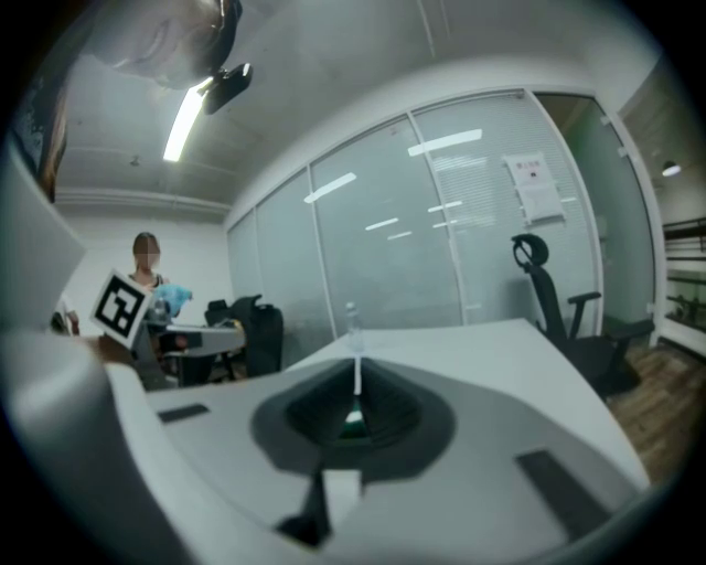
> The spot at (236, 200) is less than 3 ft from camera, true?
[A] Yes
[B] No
B
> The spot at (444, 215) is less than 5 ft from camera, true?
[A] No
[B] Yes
B
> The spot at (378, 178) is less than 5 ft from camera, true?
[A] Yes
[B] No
A
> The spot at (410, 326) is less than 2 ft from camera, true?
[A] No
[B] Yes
A
